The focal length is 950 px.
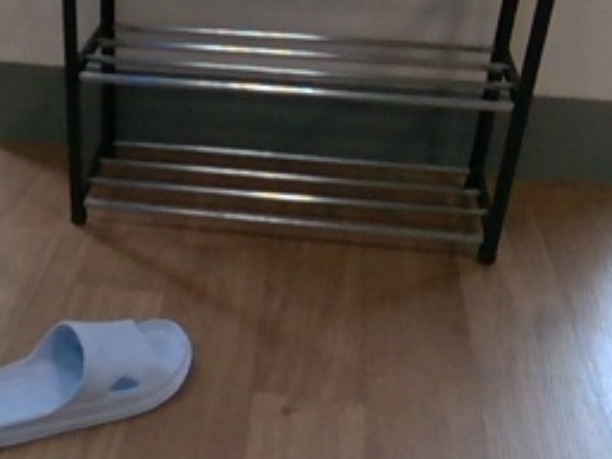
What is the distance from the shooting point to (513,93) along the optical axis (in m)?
1.133

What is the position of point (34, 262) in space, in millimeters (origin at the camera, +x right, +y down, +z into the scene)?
(-312, 38, 1063)

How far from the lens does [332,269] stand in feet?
3.666

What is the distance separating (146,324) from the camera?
3.016 ft

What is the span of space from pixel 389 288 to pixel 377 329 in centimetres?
8.4

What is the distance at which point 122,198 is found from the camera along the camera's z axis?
122.6 cm

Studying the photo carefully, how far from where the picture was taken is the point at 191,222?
1.181 metres

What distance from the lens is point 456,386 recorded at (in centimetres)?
94.7

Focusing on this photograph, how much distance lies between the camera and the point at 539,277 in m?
1.144

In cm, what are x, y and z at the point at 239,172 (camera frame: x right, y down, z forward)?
(-9.4, -7.8, 131.3)

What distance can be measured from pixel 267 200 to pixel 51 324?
38.3 cm

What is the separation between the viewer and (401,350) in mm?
990

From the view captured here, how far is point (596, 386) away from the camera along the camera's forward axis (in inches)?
38.25

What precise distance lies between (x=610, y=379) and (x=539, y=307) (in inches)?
4.99

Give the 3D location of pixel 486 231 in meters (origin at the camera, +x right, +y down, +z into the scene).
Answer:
(0.207, 0.004, 1.172)
